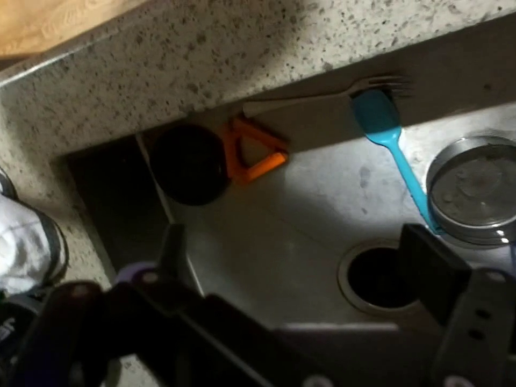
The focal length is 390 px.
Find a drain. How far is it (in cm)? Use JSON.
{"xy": [377, 292], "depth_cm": 50.2}
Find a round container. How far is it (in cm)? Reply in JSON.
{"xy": [492, 190], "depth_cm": 39.8}
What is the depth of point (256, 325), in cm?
8.7
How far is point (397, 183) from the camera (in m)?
0.445
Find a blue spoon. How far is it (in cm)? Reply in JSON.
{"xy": [375, 112], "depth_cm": 41.4}
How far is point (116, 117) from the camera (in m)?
0.351
